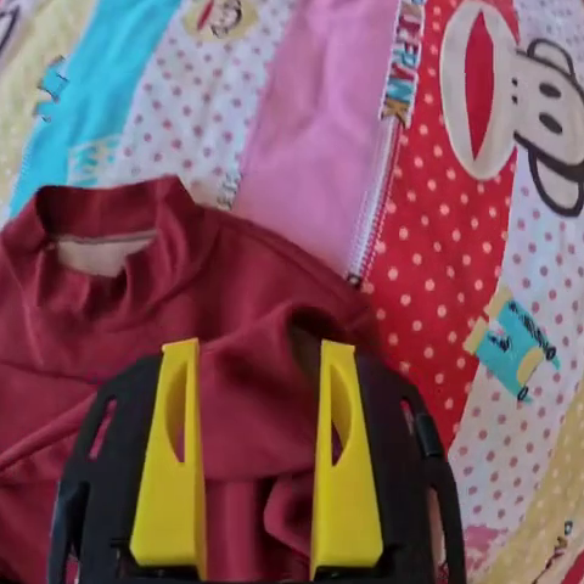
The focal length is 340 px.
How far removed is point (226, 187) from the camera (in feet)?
0.832

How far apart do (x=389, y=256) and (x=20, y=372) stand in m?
0.304

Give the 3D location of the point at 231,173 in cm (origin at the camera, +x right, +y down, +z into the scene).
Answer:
(-4.4, -9.2, 25.4)

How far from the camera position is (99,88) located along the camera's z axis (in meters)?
0.260

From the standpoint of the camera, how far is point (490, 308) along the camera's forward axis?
231mm

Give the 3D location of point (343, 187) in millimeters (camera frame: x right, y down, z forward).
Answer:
(38, -76, 245)

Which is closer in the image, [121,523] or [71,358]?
[121,523]

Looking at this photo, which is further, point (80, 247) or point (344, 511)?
point (80, 247)

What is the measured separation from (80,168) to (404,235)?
268mm

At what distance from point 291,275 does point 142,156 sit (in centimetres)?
16.0

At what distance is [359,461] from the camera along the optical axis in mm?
72

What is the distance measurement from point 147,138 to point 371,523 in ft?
0.978

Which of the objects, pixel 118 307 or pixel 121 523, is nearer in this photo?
pixel 121 523

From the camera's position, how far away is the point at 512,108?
0.240 m

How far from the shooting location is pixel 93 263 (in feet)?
0.769

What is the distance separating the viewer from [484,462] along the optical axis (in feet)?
0.713

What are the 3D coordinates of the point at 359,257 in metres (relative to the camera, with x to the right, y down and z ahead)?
(0.047, -0.025, 0.239)

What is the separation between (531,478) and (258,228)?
0.296 m

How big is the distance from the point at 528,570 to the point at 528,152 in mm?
372

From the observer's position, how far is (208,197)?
0.832 ft

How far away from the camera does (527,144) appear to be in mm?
239
